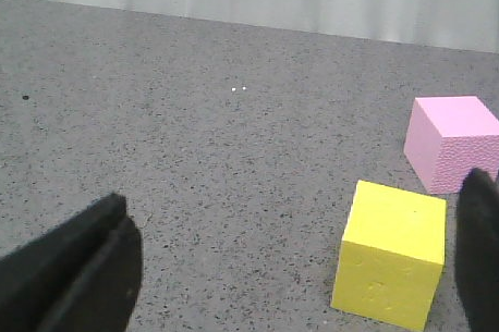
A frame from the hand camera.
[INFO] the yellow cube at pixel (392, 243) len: 3.3in.
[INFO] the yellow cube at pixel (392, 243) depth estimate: 12.5in.
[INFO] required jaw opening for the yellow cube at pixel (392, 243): 2.3in.
